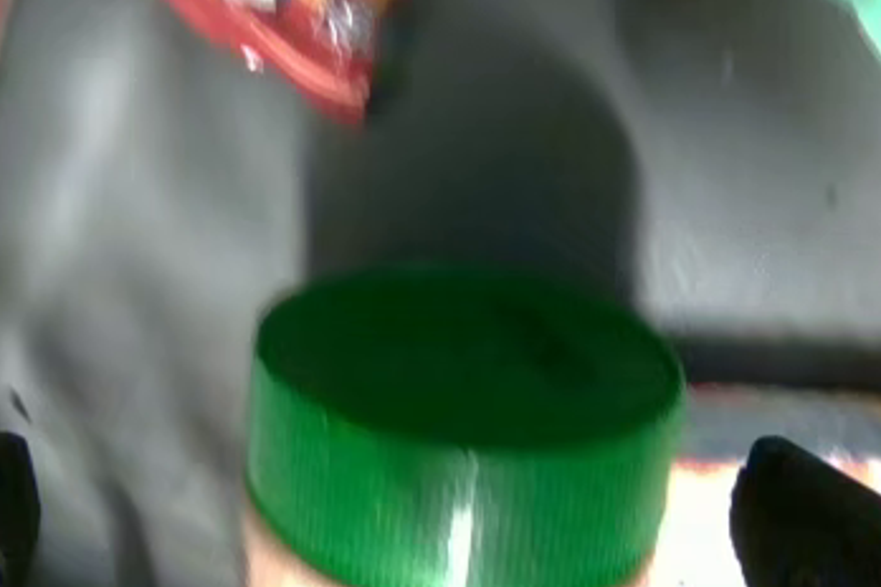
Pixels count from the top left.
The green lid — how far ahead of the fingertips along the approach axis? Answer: 12 millimetres
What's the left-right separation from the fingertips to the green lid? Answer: right: 12 millimetres
